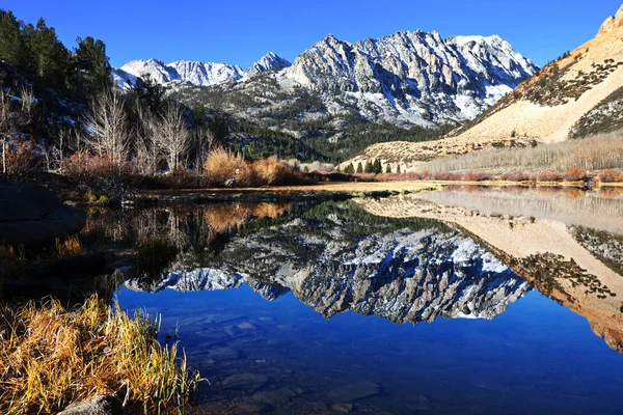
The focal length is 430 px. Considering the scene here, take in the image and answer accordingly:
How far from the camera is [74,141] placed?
46.4 meters

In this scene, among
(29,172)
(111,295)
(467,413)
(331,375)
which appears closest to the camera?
(467,413)

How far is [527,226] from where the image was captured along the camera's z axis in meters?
18.8

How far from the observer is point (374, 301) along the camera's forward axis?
798 cm

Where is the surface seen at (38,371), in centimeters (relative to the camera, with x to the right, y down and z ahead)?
(-251, 151, 395)

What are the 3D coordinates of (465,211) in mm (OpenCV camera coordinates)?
(9283, 219, 25828)

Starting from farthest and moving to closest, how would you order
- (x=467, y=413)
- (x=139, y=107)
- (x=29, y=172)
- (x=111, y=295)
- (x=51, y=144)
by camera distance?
(x=139, y=107) > (x=51, y=144) > (x=29, y=172) > (x=111, y=295) > (x=467, y=413)

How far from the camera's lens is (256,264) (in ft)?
36.7

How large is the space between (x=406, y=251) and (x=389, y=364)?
25.4 ft

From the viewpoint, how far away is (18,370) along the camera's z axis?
4066 mm

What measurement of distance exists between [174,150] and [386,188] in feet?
83.1

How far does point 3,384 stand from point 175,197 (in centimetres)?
2711

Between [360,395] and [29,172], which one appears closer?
[360,395]

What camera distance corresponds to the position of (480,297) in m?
8.25

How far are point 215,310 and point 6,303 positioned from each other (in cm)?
308

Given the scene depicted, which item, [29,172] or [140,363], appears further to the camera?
[29,172]

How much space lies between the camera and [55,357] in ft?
14.2

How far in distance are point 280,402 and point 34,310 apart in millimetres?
3835

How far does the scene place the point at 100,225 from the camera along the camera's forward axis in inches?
639

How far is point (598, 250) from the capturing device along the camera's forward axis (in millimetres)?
13094

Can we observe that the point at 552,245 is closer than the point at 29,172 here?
Yes

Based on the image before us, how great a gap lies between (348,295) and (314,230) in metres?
8.99

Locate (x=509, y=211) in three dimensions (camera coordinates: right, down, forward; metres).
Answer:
(11.96, 0.22, 25.94)
